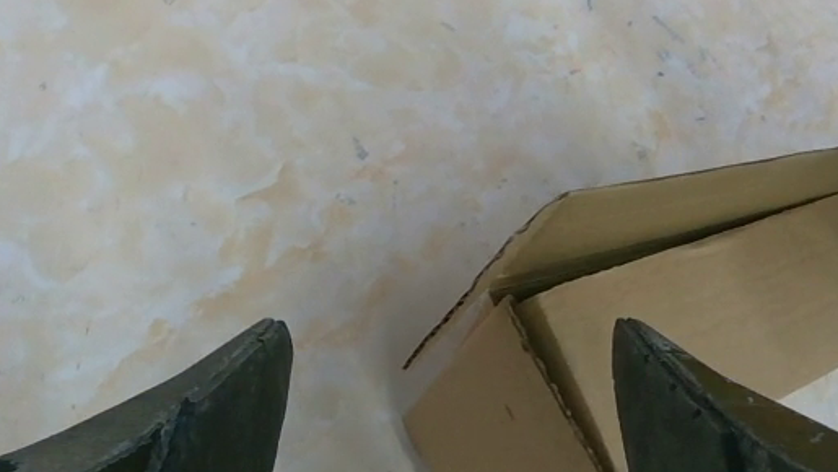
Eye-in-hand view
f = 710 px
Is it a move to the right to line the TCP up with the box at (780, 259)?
yep
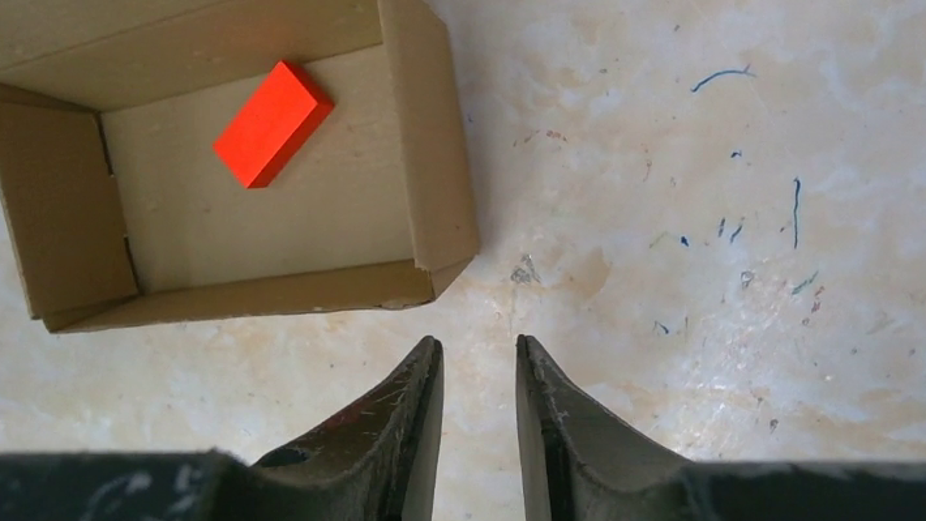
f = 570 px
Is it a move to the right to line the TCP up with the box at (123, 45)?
nope
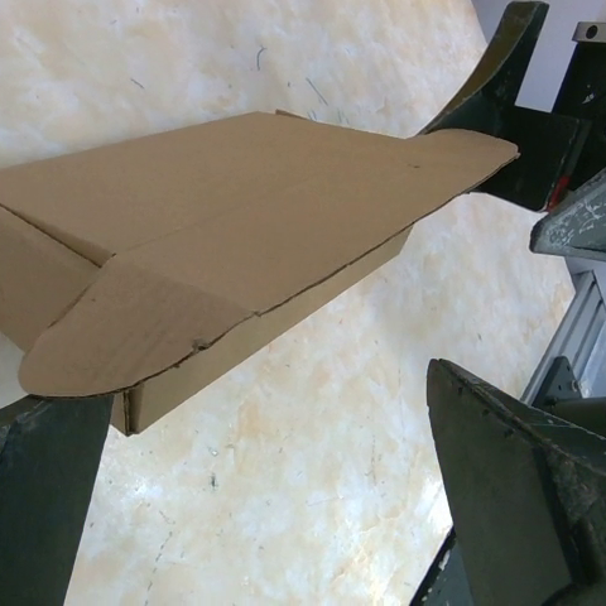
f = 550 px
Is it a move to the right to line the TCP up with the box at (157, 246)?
nope
